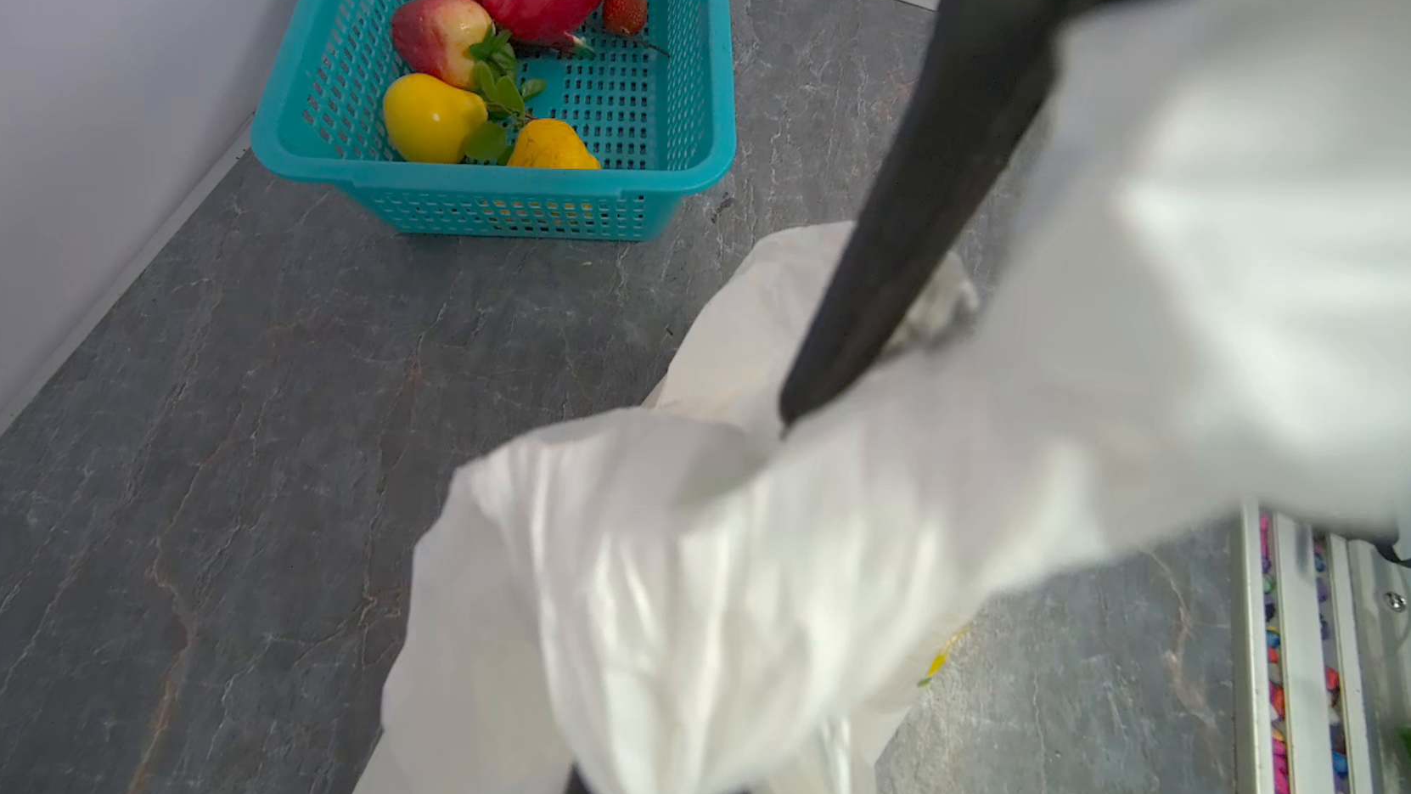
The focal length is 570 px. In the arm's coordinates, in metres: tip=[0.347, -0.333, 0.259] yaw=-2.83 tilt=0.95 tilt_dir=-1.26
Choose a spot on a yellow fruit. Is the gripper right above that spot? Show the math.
Yellow fruit: pixel (432, 113)
Spot straight below the gripper: (640, 650)
Error right in the image ≈ -0.138 m
Error up in the image ≈ 0.301 m
Image right, in the arm's axes = (cos(yaw), sin(yaw)) = (cos(-2.83), sin(-2.83)) = (-0.952, -0.307)
Image up, in the arm's axes = (-sin(yaw), cos(yaw)) = (0.307, -0.952)
Move = error right × image right + error up × image up = -0.138 × (-0.952, -0.307) + 0.301 × (0.307, -0.952) = (0.224, -0.244) m
Goal = tip + move = (0.347, -0.333) + (0.224, -0.244) = (0.571, -0.577) m
Length of the move = √(0.224² + (-0.244)²) = 0.331 m
Lined up (within 0.02 m)? 0.331 ≥ 0.02, so no
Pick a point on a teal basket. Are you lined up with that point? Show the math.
Teal basket: pixel (647, 106)
Spot straight below the gripper: (640, 650)
Error right in the image ≈ 0.008 m
Error up in the image ≈ 0.359 m
Image right, in the arm's axes = (cos(yaw), sin(yaw)) = (cos(-2.83), sin(-2.83)) = (-0.952, -0.307)
Image up, in the arm's axes = (-sin(yaw), cos(yaw)) = (0.307, -0.952)
Move = error right × image right + error up × image up = 0.008 × (-0.952, -0.307) + 0.359 × (0.307, -0.952) = (0.103, -0.344) m
Goal = tip + move = (0.347, -0.333) + (0.103, -0.344) = (0.450, -0.677) m
Length of the move = √(0.103² + (-0.344)²) = 0.359 m
Lined up (within 0.02 m)? 0.359 ≥ 0.02, so no
